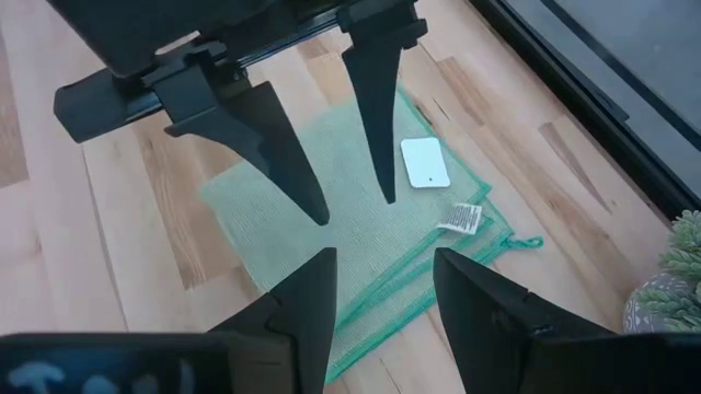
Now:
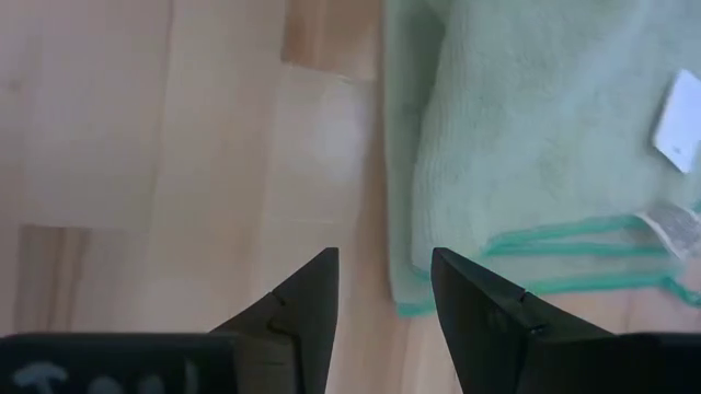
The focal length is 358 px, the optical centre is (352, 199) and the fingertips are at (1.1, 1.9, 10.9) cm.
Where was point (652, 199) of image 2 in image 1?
[442, 211]
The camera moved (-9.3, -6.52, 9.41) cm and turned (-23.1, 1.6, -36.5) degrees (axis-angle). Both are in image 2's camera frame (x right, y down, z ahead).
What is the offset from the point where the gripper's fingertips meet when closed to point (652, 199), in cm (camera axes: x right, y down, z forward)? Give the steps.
In image 1: (442, 211)
Lens distortion: small
Corrected for the turn = (442, 211) rotated by (23.1, -1.6, 36.5) degrees = (455, 123)
Parallax in x = 455 - 652 = -197 px
Pixels from centre = 455 - 352 = 103 px
Depth = (focal length * move right - pixels from centre * move ahead) / parallax = (358 * (-9.3) - 103 * 9.41) / (-197) = (-3329.4 - 969.23) / (-197) = -4298.63 / (-197) = 21.8 cm
Right of the camera ~ 18.6 cm
Down from the camera ~ 0.0 cm
From the fingertips = (right, down, depth) - fingertips = (18.6, 0.0, 21.8) - (1.1, 1.9, 10.9) = (17.5, -1.9, 10.9) cm
Is that point where the fingertips would close? no
